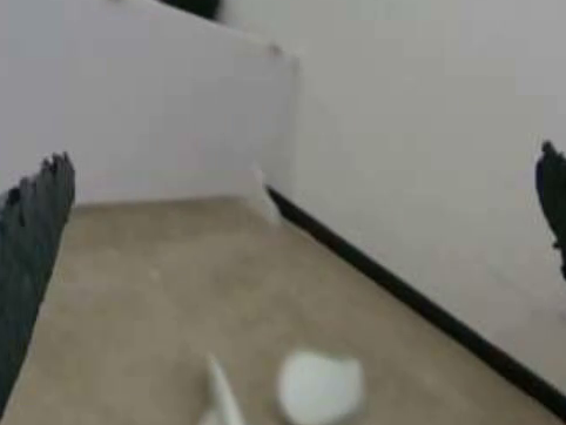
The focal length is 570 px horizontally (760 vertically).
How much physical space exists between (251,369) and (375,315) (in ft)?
1.915

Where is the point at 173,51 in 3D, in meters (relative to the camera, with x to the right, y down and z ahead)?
(-0.274, -0.304, 1.416)

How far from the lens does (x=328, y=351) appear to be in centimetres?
134.3

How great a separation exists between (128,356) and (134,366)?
0.024 m

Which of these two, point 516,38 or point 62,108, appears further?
point 516,38

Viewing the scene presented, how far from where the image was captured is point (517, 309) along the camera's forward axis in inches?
65.28

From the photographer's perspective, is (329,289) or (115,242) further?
(329,289)

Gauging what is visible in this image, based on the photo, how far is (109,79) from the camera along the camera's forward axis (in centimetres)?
128.2

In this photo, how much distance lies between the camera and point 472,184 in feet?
5.623

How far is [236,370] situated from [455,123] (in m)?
0.968

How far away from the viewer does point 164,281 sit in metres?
1.275

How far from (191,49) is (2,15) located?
0.530 metres

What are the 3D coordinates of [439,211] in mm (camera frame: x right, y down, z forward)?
(474, -3, 1754)

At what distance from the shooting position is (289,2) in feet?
6.509

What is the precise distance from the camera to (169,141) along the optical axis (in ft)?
4.982

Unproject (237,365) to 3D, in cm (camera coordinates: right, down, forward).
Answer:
(-8.9, 22.5, 113.7)

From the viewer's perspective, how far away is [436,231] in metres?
1.758

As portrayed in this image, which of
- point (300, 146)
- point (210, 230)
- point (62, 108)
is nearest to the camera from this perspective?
point (62, 108)

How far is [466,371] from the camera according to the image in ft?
5.219

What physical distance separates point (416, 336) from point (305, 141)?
24.27 inches

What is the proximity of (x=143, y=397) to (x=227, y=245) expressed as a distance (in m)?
0.659

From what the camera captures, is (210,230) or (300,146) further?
(300,146)

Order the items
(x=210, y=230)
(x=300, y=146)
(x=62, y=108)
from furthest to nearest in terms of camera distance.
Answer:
(x=300, y=146) → (x=210, y=230) → (x=62, y=108)
